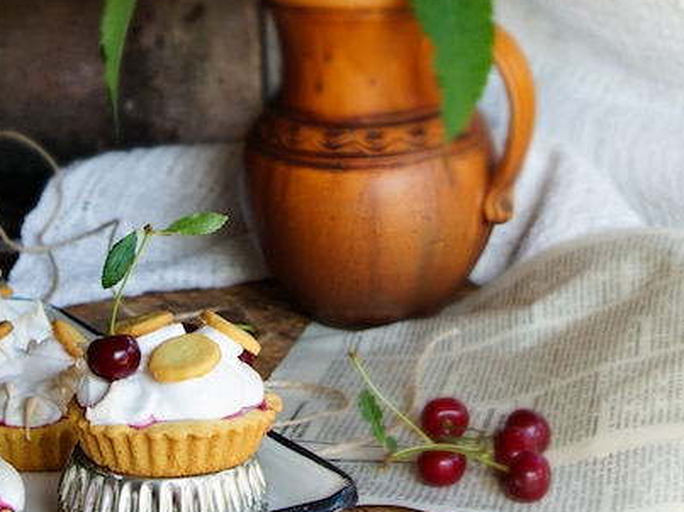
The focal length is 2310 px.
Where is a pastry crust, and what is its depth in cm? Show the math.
Pixel: (177, 443)
Edges: (84, 450), (265, 434)
Apparent size = sqrt((265 - 84)^2 + (450 - 434)^2) = 182 px
True size ≈ 6.7 cm
Depth = focal length * true size / apparent size = 2310 * 6.7 / 182 = 85.0 cm
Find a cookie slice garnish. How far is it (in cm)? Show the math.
Pixel: (184, 358)
Edges: (148, 367), (219, 348)
Apparent size = sqrt((219 - 148)^2 + (367 - 348)^2) = 73 px
True size ≈ 2.7 cm
Depth = focal length * true size / apparent size = 2310 * 2.7 / 73 = 85.4 cm
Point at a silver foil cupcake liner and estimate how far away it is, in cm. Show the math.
Pixel: (150, 502)
Edges: (60, 511), (267, 490)
Apparent size = sqrt((267 - 60)^2 + (511 - 490)^2) = 208 px
True size ≈ 7.7 cm
Depth = focal length * true size / apparent size = 2310 * 7.7 / 208 = 85.5 cm
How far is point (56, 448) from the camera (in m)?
0.921
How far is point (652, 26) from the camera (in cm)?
117.1
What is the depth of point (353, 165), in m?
1.067
